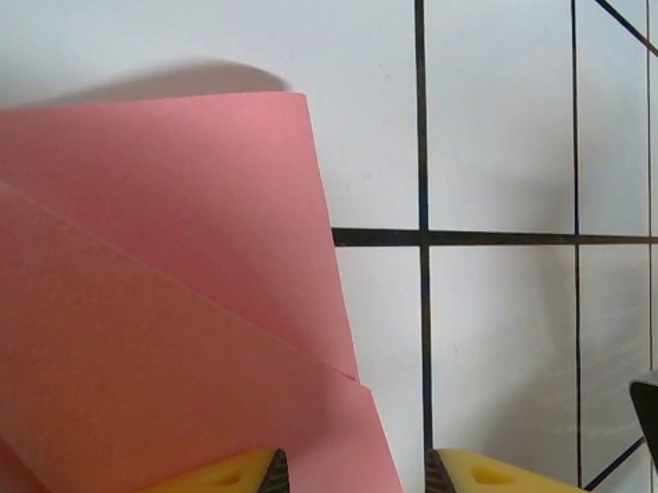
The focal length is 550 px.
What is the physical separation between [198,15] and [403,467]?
0.105 m

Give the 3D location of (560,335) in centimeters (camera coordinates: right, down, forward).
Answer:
(8.4, 3.2, 19.3)

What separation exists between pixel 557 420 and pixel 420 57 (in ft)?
0.446

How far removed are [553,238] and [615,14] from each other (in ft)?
0.404

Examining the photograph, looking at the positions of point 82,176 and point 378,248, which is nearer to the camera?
point 82,176

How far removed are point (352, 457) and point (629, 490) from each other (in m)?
0.212

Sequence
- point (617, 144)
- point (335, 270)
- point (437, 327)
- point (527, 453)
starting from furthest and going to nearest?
1. point (617, 144)
2. point (527, 453)
3. point (437, 327)
4. point (335, 270)

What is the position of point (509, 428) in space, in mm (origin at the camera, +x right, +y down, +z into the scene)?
(56, 56, 165)

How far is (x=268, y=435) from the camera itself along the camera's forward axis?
9.3cm

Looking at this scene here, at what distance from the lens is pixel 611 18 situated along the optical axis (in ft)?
0.781

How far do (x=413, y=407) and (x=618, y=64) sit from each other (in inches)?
7.80

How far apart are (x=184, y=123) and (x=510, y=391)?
129 millimetres

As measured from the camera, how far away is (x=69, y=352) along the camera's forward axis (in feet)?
0.240

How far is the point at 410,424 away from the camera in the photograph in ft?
0.428

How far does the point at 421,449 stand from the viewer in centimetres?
13.3

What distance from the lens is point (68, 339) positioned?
0.073 metres

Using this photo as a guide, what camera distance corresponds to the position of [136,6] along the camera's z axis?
0.085 meters

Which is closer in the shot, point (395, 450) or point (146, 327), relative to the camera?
point (146, 327)

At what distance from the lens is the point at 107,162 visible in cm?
7.8

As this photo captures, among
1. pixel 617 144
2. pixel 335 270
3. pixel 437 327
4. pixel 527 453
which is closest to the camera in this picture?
pixel 335 270

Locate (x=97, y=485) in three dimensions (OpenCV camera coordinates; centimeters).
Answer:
(-3.2, 3.3, 7.5)

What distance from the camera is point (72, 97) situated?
0.257 ft

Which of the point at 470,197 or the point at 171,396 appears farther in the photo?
the point at 470,197
